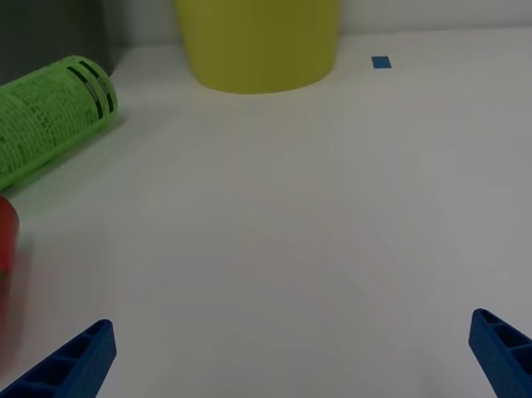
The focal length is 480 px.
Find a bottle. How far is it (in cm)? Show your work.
Position in the image: (39, 118)
Edges: (22, 78), (65, 153)
Apparent span = √((65 − 22)² + (153 − 78)²) = 86 px
Physical span ≈ 6.2 cm
Distance from the camera = focal length × physical span ÷ apparent span = 480 × 6.2 ÷ 86 = 34.6 cm
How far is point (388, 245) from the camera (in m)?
0.29
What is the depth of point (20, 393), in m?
0.11
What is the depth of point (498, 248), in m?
0.28
